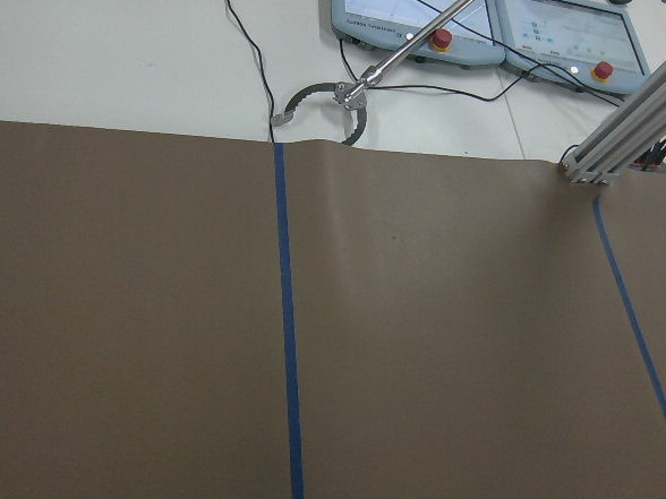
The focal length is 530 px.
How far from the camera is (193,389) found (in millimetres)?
449

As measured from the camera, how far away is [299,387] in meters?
0.470

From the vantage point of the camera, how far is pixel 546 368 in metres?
0.538

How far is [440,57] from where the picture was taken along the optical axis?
0.839m

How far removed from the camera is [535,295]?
576 millimetres

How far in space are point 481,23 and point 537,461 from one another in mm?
719

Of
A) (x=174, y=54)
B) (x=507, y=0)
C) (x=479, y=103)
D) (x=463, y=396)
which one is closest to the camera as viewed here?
(x=463, y=396)

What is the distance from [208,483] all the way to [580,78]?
2.799 ft

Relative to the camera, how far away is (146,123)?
2.243 feet

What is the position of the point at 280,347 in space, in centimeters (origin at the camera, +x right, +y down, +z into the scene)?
(-4.8, 9.0, 48.2)

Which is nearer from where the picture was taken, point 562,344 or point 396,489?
point 396,489

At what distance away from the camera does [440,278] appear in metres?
0.557

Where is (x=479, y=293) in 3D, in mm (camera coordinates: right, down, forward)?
(157, 47, 559)

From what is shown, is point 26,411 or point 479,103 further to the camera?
point 479,103

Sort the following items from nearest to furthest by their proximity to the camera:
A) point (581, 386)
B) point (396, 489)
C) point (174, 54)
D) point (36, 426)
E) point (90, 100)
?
1. point (36, 426)
2. point (396, 489)
3. point (581, 386)
4. point (90, 100)
5. point (174, 54)

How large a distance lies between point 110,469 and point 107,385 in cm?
6.5

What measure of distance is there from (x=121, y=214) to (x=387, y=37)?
52.2 cm

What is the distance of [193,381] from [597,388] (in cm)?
40.6

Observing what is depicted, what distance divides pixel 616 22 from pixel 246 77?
0.738 metres

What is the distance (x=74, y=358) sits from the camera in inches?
17.25

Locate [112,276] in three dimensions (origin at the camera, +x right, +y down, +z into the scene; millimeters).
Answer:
(-197, 24, 476)

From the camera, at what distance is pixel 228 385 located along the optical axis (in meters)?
0.457
